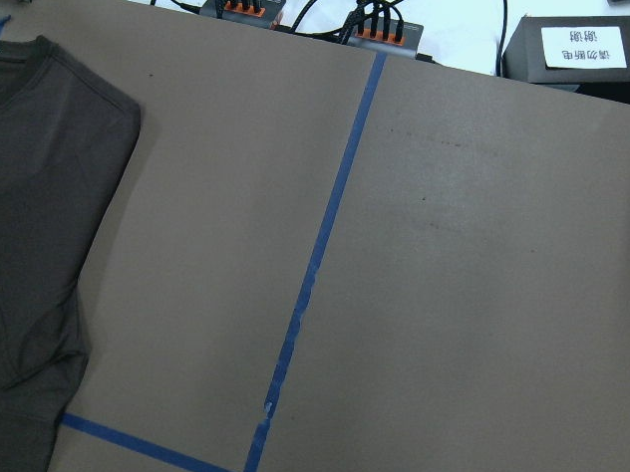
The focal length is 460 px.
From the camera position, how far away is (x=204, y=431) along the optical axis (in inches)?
14.67

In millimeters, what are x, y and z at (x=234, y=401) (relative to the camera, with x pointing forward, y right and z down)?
(377, -66, 136)

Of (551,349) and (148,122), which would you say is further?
(148,122)

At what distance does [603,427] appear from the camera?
1.160ft

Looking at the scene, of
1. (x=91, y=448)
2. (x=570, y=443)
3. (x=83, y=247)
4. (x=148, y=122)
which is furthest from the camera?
(x=148, y=122)

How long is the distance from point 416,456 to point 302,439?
0.089 metres

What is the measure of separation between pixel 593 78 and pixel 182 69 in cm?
41.2

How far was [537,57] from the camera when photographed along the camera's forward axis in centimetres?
47.5

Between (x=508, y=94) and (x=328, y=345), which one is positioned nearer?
(x=328, y=345)

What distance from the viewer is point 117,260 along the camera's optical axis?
416mm

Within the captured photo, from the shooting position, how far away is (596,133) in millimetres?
414

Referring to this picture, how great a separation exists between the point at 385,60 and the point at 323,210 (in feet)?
0.536

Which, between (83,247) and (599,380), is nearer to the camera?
(599,380)

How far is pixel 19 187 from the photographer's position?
0.441 meters

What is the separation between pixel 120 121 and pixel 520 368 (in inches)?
16.68

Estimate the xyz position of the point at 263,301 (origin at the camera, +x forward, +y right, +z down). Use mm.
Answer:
(397, -44, 56)

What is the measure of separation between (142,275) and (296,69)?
0.244 meters

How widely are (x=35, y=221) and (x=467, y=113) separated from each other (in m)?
0.415

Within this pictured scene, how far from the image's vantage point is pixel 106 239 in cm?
42.2

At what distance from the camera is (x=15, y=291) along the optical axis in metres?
0.413

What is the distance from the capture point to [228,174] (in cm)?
42.9

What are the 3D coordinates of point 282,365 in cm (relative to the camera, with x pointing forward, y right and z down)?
(38.1, -2.7, 10.8)

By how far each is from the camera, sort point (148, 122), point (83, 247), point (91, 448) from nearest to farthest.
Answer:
point (91, 448) → point (83, 247) → point (148, 122)
